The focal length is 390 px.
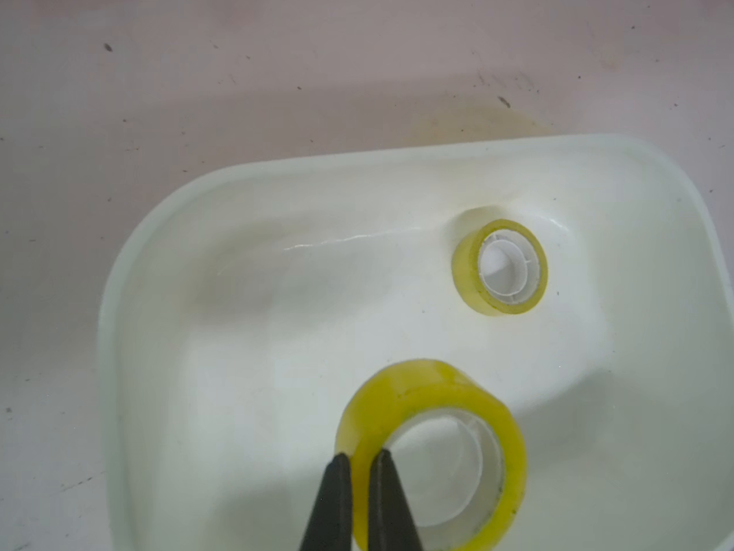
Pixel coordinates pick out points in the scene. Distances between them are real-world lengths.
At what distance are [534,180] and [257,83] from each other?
14.6 centimetres

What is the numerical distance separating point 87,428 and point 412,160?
16.5 cm

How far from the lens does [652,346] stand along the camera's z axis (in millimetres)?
216

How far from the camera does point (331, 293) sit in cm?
18.9

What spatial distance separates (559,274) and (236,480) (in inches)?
7.63

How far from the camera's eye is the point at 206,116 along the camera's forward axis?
18.4 centimetres

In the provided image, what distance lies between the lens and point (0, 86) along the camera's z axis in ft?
0.535

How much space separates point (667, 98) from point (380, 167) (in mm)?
245

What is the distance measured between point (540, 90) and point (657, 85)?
0.310ft

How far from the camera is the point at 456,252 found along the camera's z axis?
8.15 inches

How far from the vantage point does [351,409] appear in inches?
4.42

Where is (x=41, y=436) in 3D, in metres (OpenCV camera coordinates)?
(-0.131, 0.060, 0.156)

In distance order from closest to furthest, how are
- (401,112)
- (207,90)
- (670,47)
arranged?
(207,90)
(401,112)
(670,47)

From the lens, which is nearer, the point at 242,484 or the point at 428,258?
the point at 242,484

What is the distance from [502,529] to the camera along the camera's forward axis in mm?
104

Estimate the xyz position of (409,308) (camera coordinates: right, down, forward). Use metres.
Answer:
(0.021, 0.015, 0.199)

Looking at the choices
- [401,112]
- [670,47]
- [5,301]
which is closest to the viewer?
[5,301]

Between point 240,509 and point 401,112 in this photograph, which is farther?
point 401,112

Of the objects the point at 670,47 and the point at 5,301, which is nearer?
the point at 5,301

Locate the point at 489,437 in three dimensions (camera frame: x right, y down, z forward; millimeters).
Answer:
(33, 41, 108)

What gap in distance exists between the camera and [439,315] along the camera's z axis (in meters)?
0.202

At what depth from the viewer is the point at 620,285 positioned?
0.226 meters

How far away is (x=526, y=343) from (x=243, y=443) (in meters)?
0.150
